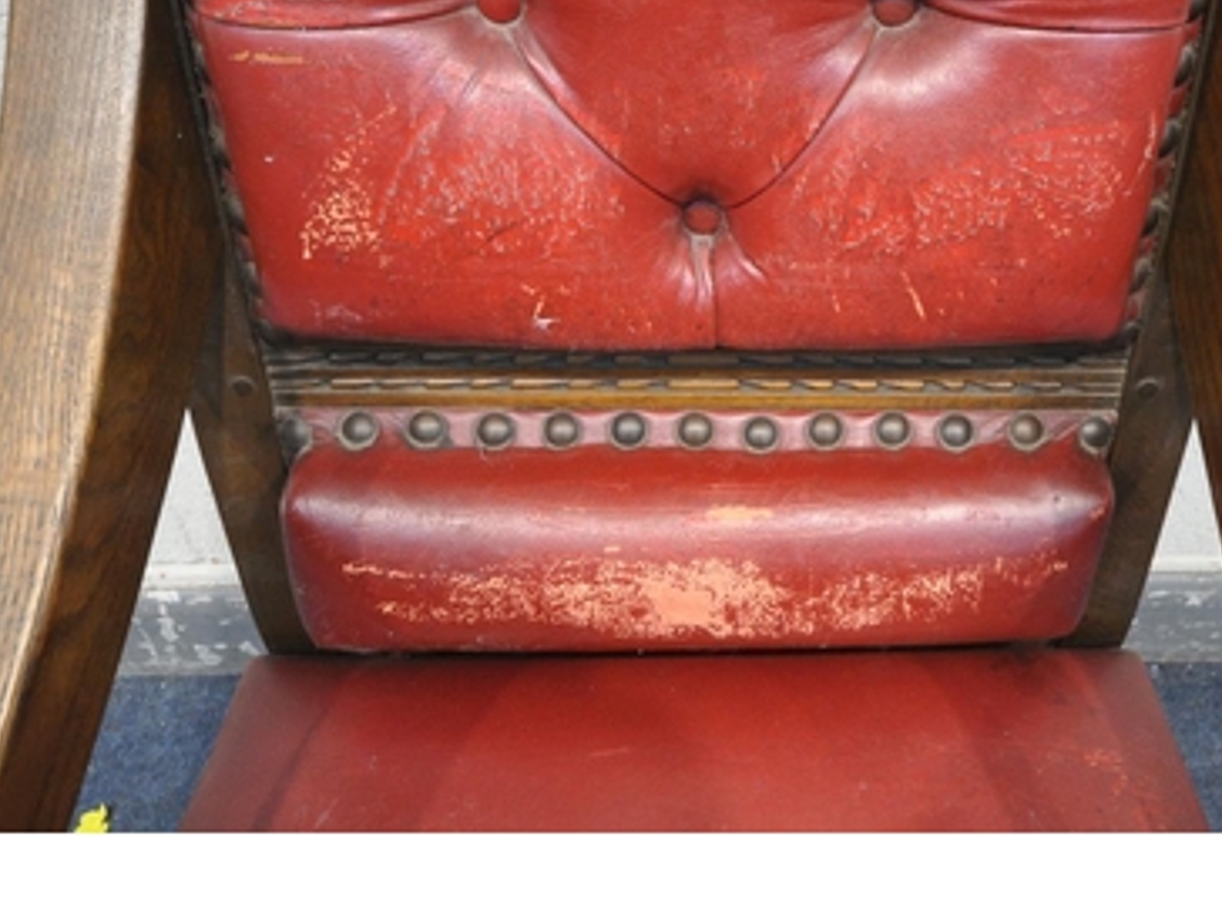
The vector from the leather seat cushion located at column 699, row 740 to the row of brass studs located at column 699, row 431 has a length of 0.143 metres.
When the point at column 72, row 256 and the row of brass studs located at column 699, row 431 are compared by camera distance, the farther is the row of brass studs located at column 699, row 431.
The distance from the camera to the tufted leather backrest located at column 689, row 146 is 0.971 metres.
Along the camera's viewing axis, the leather seat cushion is 1.041 metres out.
